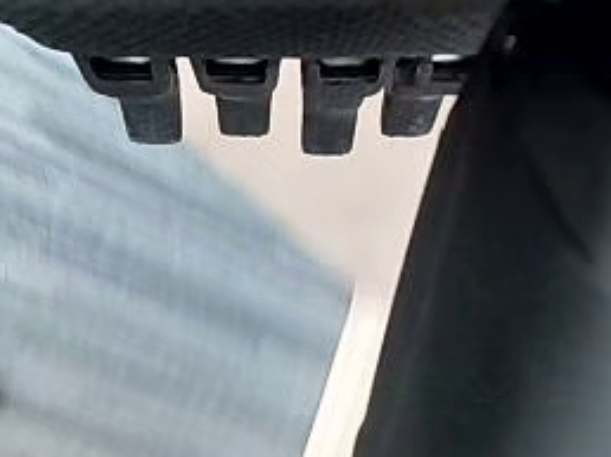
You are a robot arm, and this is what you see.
**Question:** What's the range from the camera to the surface at (x=202, y=197)?
**Answer:** 669 mm

**Question:** What's the range from the camera to the surface at (x=15, y=55)?
**Answer:** 588 mm

**Question:** What's the range from the camera to the surface at (x=216, y=252)?
**Answer:** 671 mm

